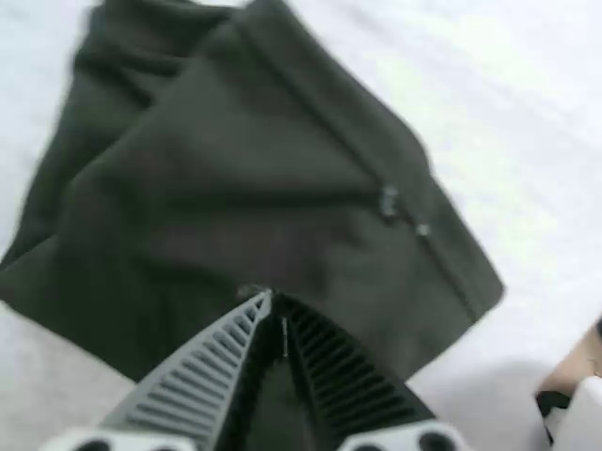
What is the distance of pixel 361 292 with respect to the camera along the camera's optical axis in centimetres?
17.8

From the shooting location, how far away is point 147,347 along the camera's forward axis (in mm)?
198

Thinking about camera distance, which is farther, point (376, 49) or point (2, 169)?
point (2, 169)

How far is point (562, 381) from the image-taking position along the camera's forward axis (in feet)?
0.673

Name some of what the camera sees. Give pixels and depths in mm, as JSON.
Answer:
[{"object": "dark shirt", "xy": [234, 170], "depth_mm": 170}]

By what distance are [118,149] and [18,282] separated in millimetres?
79

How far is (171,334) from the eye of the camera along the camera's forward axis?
19.5 centimetres

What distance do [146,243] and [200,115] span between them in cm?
6.0

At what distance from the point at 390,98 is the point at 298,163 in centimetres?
4.6

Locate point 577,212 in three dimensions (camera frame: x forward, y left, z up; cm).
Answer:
(18.3, -11.8, 0.6)

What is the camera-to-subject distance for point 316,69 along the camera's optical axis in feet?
0.539

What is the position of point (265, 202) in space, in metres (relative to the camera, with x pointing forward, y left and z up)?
(0.175, 0.015, 0.010)

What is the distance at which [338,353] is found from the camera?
102 millimetres

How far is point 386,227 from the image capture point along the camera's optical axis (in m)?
0.179

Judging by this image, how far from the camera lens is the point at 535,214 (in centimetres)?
18.4

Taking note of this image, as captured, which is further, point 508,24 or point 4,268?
point 4,268

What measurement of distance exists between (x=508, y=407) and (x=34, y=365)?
0.239m
